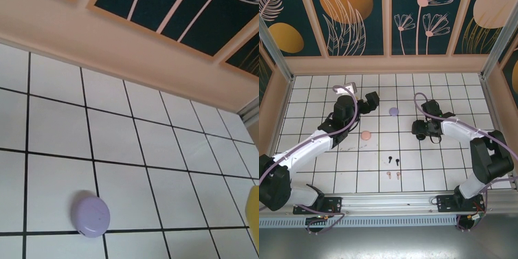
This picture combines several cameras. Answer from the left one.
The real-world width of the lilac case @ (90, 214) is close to 4.6 cm.
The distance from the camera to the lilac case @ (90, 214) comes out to 32.7 cm.
